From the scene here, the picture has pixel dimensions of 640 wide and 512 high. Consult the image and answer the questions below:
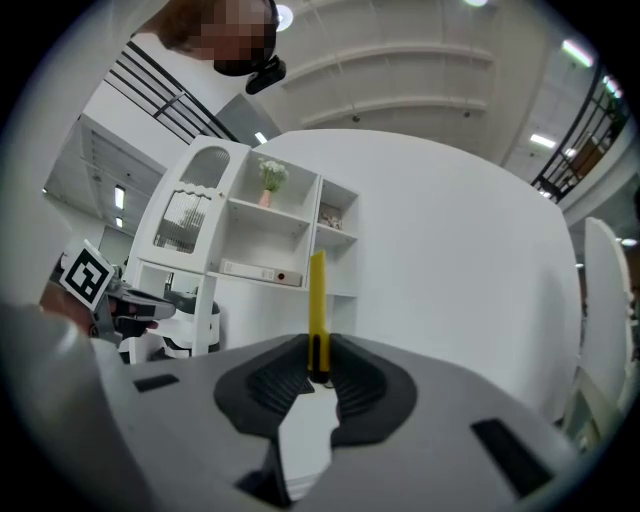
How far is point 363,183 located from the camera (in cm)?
113.6

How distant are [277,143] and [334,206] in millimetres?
1819

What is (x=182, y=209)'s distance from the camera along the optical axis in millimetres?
463

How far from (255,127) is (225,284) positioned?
4242 millimetres

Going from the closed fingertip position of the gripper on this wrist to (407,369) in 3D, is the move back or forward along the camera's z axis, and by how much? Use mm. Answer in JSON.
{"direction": "back", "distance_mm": 53}

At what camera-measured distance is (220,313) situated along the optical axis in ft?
4.592

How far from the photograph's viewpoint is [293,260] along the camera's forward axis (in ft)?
2.786

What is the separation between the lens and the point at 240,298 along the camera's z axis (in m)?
1.352

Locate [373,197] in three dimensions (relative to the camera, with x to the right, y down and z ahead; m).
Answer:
(0.402, -0.457, 1.066)

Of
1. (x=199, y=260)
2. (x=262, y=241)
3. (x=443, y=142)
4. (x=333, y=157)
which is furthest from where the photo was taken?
(x=443, y=142)

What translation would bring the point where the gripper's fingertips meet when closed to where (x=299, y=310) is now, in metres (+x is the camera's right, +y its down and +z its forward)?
(-0.150, 0.343, 0.991)

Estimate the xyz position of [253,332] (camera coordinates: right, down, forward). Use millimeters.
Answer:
(-587, 656, 1190)

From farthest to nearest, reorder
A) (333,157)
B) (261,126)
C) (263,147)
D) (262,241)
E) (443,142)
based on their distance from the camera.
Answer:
(261,126), (443,142), (263,147), (333,157), (262,241)

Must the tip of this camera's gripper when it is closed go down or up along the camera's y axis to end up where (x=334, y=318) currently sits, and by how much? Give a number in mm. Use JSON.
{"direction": "down", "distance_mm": 322}

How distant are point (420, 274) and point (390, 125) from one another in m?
4.282

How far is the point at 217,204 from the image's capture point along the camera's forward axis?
0.522 m

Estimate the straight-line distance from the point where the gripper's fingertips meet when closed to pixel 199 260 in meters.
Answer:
0.563

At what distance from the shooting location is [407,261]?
86.6cm

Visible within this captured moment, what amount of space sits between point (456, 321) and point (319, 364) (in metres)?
1.015

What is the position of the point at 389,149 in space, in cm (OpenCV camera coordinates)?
(64.5, -101.3, 116.5)

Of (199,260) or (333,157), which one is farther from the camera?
(333,157)

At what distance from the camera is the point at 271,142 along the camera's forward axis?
2.046m

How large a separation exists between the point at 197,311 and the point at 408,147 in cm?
188.1

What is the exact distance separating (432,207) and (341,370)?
3.886 feet

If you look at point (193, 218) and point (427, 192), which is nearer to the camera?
point (193, 218)

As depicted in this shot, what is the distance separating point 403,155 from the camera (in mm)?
1092
